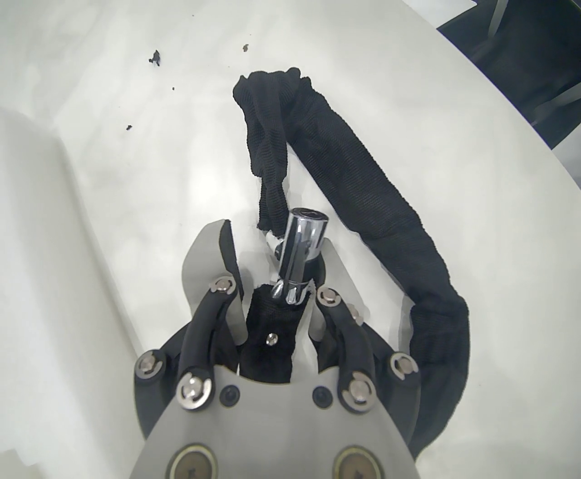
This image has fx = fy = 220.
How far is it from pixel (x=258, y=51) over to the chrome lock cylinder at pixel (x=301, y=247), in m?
0.161 meters
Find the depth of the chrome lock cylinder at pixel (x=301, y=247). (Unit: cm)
10.3 centimeters
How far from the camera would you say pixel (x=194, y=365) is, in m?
0.064 meters
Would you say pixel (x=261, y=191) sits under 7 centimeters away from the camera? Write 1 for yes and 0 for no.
0
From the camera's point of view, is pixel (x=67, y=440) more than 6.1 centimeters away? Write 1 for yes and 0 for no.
1
